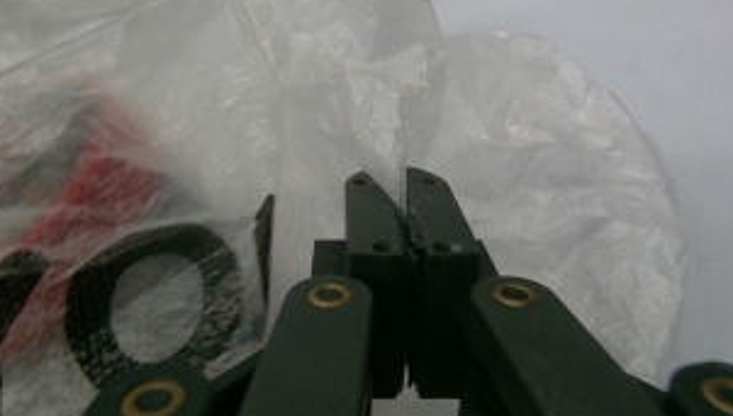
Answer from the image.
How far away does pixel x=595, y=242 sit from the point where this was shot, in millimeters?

122 millimeters.

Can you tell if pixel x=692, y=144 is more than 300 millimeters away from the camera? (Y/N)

N.

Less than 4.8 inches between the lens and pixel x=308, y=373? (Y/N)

Y.

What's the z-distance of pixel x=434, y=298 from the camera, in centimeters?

Its depth is about 7.9 centimeters.

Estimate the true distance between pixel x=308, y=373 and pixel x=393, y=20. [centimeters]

~9.3 centimeters

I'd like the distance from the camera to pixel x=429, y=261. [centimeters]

7.8 centimeters from the camera.

